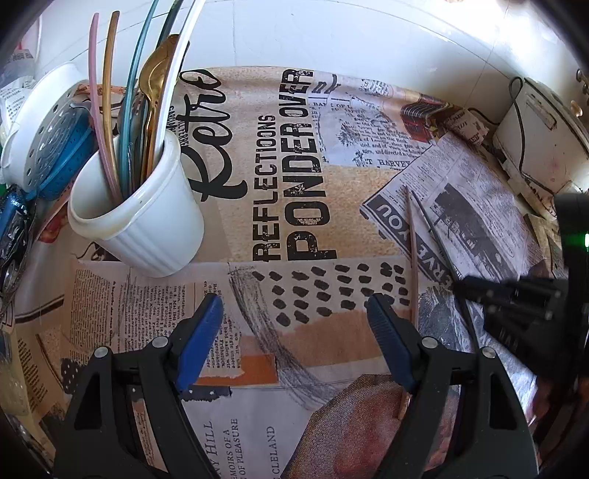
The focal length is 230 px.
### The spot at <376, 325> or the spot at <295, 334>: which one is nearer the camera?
spot at <376, 325>

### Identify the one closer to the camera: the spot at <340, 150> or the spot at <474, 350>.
spot at <474, 350>

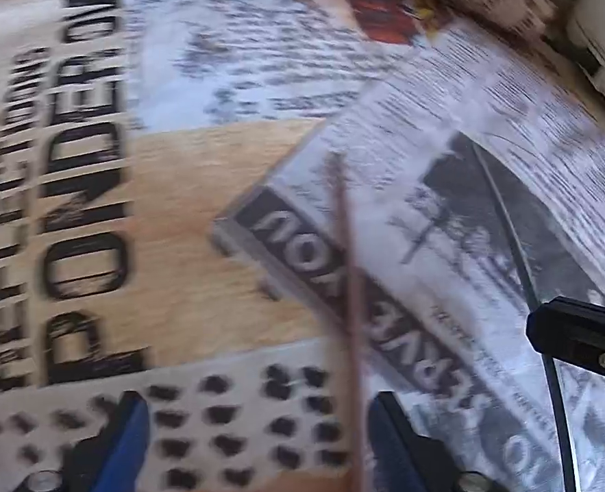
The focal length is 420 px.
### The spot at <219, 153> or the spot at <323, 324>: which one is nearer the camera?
spot at <323, 324>

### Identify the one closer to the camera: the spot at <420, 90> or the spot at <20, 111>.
spot at <20, 111>

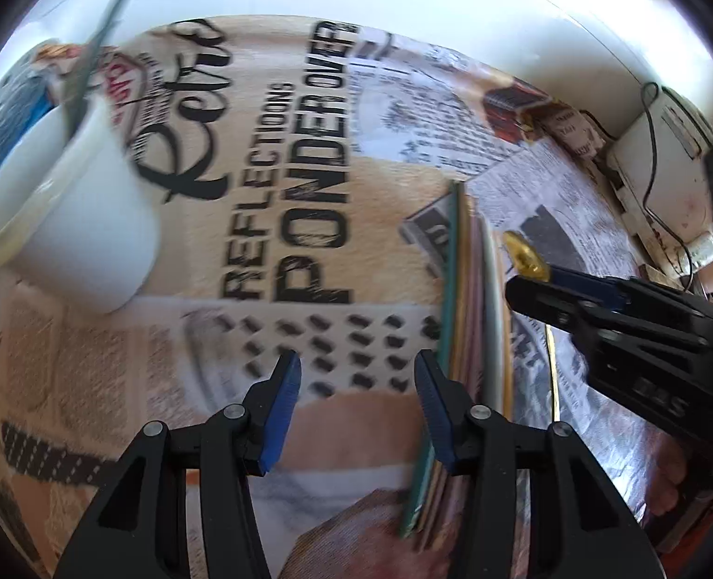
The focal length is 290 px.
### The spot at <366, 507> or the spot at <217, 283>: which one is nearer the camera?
spot at <366, 507>

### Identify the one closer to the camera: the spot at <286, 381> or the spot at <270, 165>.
spot at <286, 381>

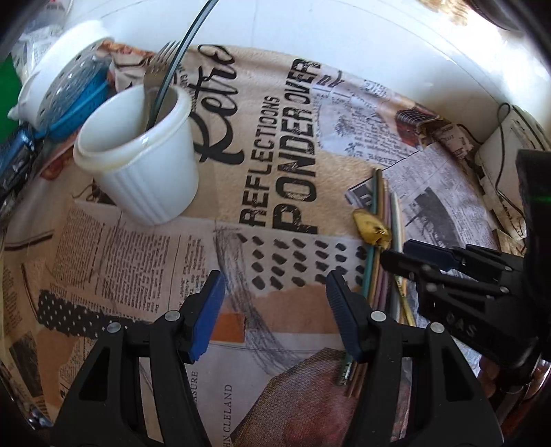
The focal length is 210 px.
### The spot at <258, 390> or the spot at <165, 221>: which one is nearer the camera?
spot at <258, 390>

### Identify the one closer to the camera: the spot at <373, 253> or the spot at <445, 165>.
spot at <373, 253>

